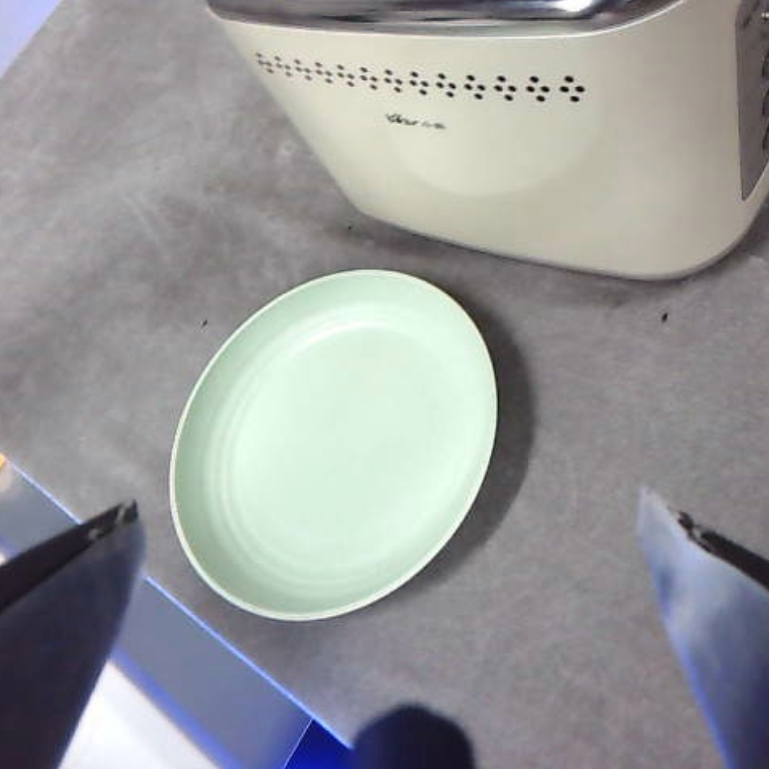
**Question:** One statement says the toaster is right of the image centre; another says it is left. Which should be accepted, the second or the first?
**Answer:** the first

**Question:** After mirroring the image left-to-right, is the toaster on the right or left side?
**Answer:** left

